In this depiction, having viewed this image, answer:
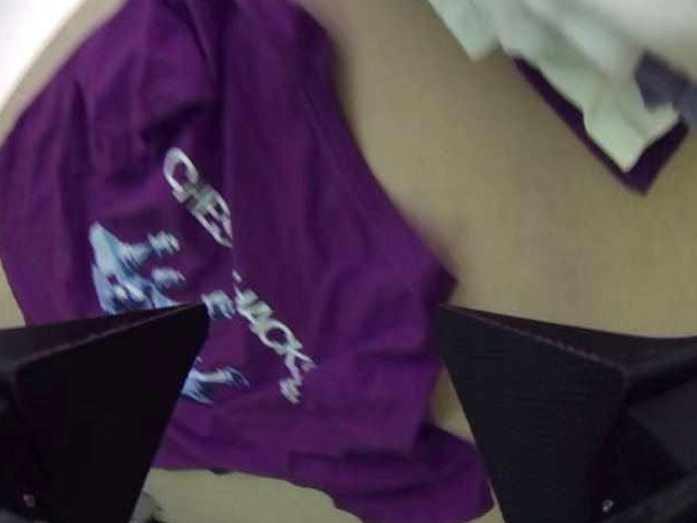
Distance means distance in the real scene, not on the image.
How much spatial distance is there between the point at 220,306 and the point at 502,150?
0.253m

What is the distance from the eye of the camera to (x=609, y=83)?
160 millimetres

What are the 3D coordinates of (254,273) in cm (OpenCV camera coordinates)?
(-7.0, 1.0, 28.8)

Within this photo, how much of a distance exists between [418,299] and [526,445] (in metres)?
0.203

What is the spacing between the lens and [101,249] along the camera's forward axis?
1.138 ft

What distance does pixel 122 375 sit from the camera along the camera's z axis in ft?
0.214

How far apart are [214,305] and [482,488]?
0.981ft

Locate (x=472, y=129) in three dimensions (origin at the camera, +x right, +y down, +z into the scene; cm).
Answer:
(8.1, -8.3, 23.0)

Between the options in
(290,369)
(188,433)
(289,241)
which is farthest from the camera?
(188,433)

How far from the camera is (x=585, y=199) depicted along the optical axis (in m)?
0.224

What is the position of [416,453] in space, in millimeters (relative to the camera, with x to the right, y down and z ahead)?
(59, 164, 298)

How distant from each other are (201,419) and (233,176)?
10.49 inches

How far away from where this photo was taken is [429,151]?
243mm

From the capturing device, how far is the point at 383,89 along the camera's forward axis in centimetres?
23.6

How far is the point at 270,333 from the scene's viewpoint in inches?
12.14

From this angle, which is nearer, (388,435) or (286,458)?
(388,435)

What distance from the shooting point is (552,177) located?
0.743 feet

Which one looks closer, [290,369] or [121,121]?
[121,121]

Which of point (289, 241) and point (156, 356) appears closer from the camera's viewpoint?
point (156, 356)

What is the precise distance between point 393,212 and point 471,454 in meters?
0.227

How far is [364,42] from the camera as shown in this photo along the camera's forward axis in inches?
8.92

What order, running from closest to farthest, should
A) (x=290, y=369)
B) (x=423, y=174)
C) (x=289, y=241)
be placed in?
(x=423, y=174)
(x=289, y=241)
(x=290, y=369)

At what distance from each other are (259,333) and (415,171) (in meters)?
0.179
